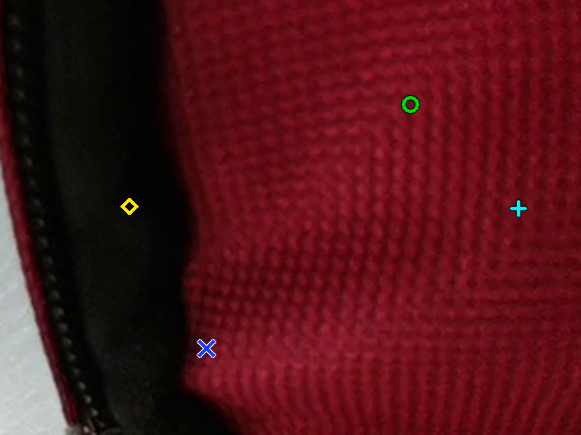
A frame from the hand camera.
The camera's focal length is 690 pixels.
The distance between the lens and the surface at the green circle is 69 mm.
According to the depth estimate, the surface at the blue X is 84 mm from the camera.
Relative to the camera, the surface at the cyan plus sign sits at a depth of 69 mm.
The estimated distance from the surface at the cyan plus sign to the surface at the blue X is 41 mm.
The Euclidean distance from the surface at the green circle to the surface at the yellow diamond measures 33 mm.
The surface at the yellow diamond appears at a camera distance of 77 mm.
